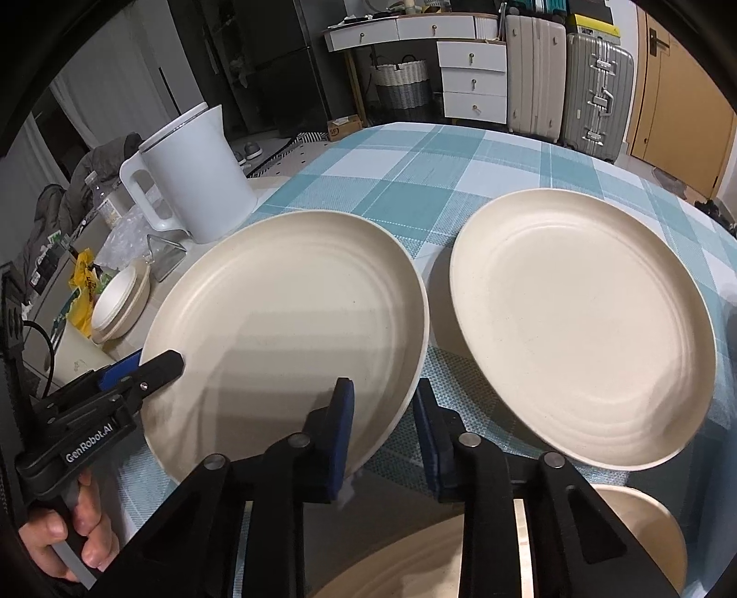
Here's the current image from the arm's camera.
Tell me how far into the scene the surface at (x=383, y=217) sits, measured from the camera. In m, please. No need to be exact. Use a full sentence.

Looking through the camera, the surface at (x=383, y=217) is about 0.24 meters away.

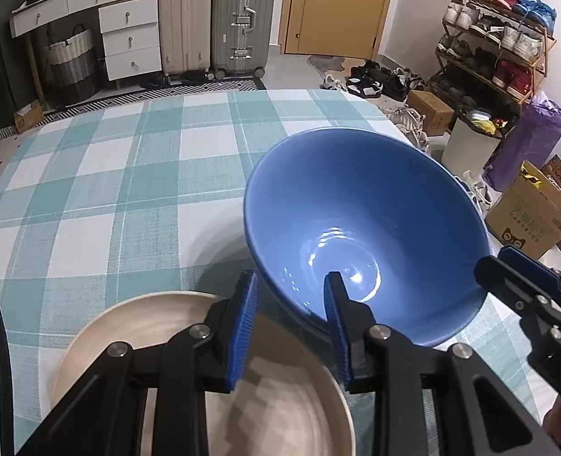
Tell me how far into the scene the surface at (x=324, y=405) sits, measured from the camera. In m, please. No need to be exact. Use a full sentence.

Looking through the camera, the surface at (x=324, y=405) is about 0.18 meters away.

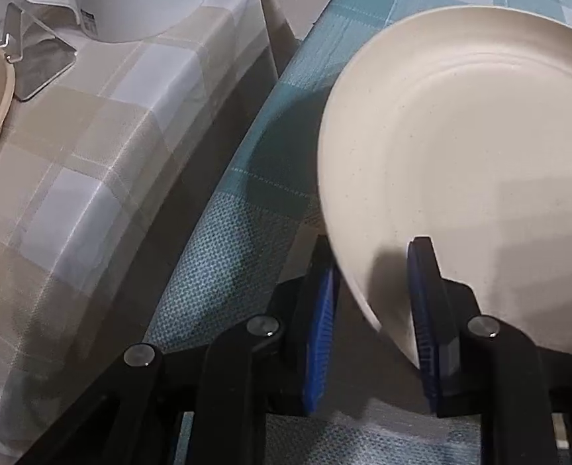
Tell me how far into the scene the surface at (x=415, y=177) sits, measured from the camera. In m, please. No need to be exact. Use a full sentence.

Looking through the camera, the surface at (x=415, y=177) is about 0.16 meters away.

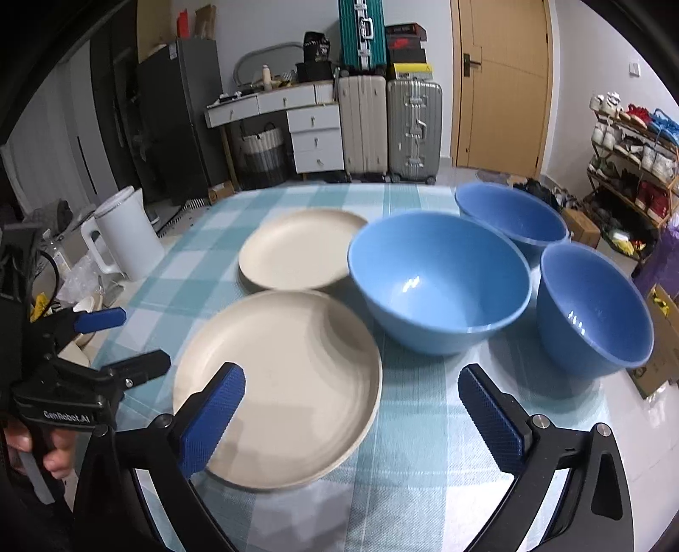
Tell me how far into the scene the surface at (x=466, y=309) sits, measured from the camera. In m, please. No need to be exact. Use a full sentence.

Looking through the camera, the surface at (x=466, y=309) is about 0.29 meters away.

